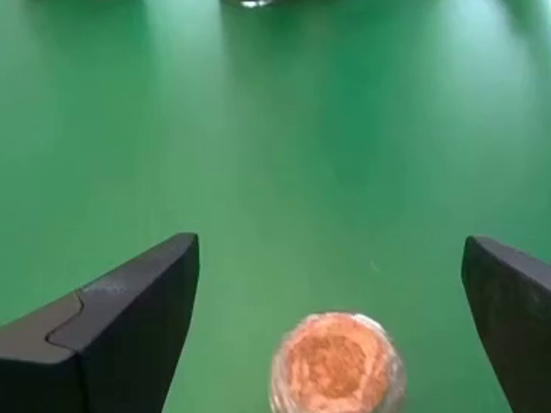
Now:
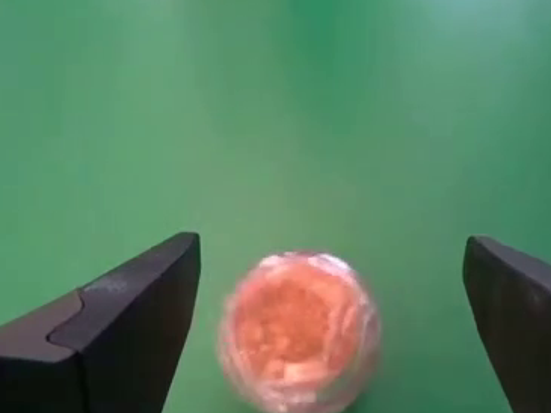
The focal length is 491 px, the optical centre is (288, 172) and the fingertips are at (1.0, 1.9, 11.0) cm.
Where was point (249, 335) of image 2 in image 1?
[298, 373]
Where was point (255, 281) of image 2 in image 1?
[304, 329]
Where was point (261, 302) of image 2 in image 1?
[309, 346]
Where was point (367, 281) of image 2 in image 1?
[395, 340]
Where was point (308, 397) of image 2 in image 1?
out of view
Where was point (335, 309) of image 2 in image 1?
[370, 356]
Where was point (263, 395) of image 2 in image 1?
out of view
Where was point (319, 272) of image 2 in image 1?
[357, 325]
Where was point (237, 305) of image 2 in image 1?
[289, 348]
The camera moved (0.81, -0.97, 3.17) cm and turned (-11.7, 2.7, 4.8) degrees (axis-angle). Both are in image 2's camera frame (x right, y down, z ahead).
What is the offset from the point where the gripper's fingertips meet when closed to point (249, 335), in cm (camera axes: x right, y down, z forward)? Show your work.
Match in image 1: (298, 373)
Lens distortion: small
Corrected for the turn = (298, 373) rotated by (11.7, -2.7, -4.8) degrees = (287, 263)
Disparity in y = 263 - 335 = -72 px
Pixels from centre = 263 - 172 = 91 px
Depth = (focal length · move down - pixels from centre · move ahead) / disparity = (491 · (-0.97) - 91 · 3.17) / (-72) = (-476.27 - 288.47) / (-72) = -764.74 / (-72) = 10.6 cm
Right of the camera = (x - centre x) · depth / focal length = (249 - 288) · 10.6 / 491 = -0.8 cm
Down from the camera = (y - centre y) · depth / focal length = (335 - 172) · 10.6 / 491 = 3.5 cm
Offset = (right, down, depth) - fingertips = (-0.8, 3.5, 10.6) - (1.0, 1.9, 11.0) = (-1.8, 1.6, -0.4) cm
Would the fingertips close on that exact spot? maybe
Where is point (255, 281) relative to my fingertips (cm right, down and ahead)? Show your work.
Match in image 1: (304, 329)
Lens distortion: small
Corrected for the turn = (304, 329) rotated by (11.7, -2.7, -4.8) degrees = (289, 223)
Disparity in y = 223 - 281 = -58 px
Pixels from centre = 223 - 172 = 51 px
Depth = (focal length · move down - pixels from centre · move ahead) / disparity = (491 · (-0.97) - 51 · 3.17) / (-58) = (-476.27 - 161.67) / (-58) = -637.94 / (-58) = 11.0 cm
Right of the camera = (x - centre x) · depth / focal length = (255 - 288) · 11.0 / 491 = -0.7 cm
Down from the camera = (y - centre y) · depth / focal length = (281 - 172) · 11.0 / 491 = 2.4 cm
Offset = (right, down, depth) - fingertips = (-0.7, 2.4, 11.0) - (1.0, 1.9, 11.0) = (-1.7, 0.5, 0.0) cm
Would the fingertips close on that exact spot? yes
